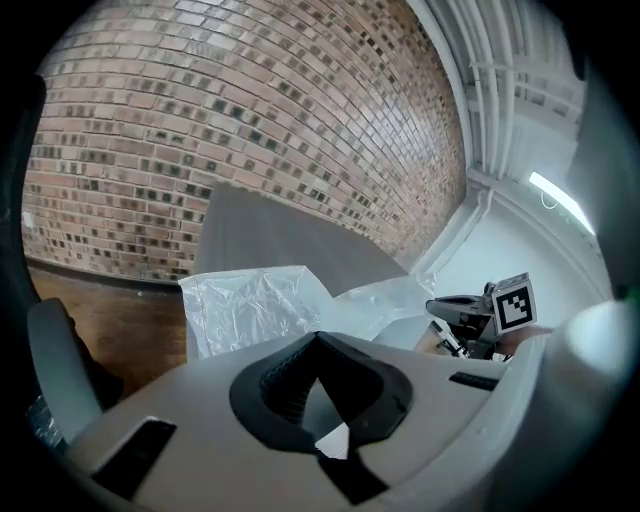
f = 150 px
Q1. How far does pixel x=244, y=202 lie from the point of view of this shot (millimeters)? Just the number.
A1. 496

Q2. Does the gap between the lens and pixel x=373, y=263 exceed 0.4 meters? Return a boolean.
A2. true

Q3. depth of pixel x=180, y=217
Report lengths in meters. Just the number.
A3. 0.535

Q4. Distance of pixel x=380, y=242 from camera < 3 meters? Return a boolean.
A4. true

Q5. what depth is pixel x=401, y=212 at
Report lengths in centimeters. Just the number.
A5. 134.0

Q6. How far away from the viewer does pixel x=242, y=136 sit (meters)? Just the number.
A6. 0.478

